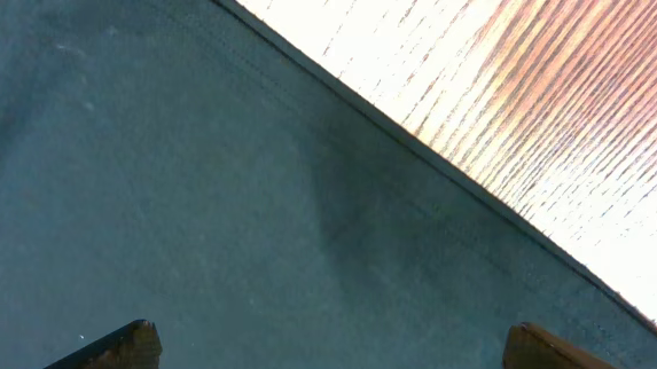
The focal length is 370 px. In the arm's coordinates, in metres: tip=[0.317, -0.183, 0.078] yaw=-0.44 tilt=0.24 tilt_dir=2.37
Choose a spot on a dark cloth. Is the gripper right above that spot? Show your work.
Dark cloth: at (221, 206)
Where the gripper would land: (374, 218)
Error right in the image ≈ -0.080 m
Error up in the image ≈ -0.002 m
Image right, in the arm's axes = (cos(yaw), sin(yaw)) = (cos(-0.44), sin(-0.44)) = (0.905, -0.426)
Image up, in the arm's axes = (-sin(yaw), cos(yaw)) = (0.426, 0.905)
Move = error right × image right + error up × image up = -0.080 × (0.905, -0.426) + (-0.002) × (0.426, 0.905) = (-0.073, 0.032) m
Goal = tip + move = (0.317, -0.183) + (-0.073, 0.032) = (0.244, -0.151) m
Length of the move = √((-0.073)² + 0.032²) = 0.080 m
Lined up (within 0.02 m)? 0.080 ≥ 0.02, so no
